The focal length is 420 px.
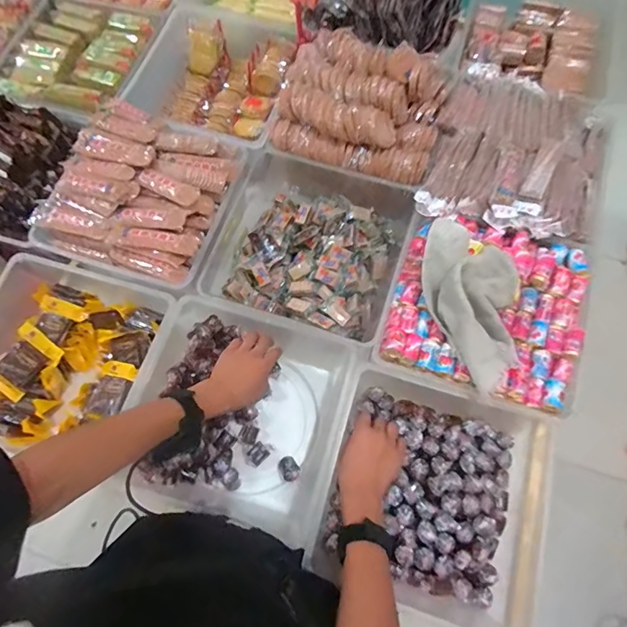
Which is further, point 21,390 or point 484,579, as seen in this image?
point 21,390

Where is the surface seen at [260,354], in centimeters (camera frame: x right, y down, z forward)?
(-8.3, 6.4, 65.0)

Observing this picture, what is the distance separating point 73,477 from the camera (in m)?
0.41

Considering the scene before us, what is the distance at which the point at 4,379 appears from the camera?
66.7cm

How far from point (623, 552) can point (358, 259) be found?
1149 mm

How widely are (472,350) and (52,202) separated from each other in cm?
71.9

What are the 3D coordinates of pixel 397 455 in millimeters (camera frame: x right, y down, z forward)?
(113, 191, 561)

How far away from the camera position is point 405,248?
26.59 inches

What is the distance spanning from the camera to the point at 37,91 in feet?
2.79

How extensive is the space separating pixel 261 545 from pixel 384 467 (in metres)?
0.18

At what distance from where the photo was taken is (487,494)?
60.6 cm

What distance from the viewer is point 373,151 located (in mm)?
695

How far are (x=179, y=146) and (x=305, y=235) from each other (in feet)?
0.88

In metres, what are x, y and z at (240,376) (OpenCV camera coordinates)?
(-0.104, 0.090, 0.595)

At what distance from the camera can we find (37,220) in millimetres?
710

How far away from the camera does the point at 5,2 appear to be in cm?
91.8

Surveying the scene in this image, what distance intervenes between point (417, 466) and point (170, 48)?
89.2 cm

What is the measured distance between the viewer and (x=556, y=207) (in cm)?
63.3

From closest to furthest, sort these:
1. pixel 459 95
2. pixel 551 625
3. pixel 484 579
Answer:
pixel 484 579, pixel 459 95, pixel 551 625

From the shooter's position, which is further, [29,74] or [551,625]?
[551,625]

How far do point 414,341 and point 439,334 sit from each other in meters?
0.04

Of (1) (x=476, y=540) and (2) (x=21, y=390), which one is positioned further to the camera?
(2) (x=21, y=390)

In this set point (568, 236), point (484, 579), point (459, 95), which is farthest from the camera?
point (459, 95)
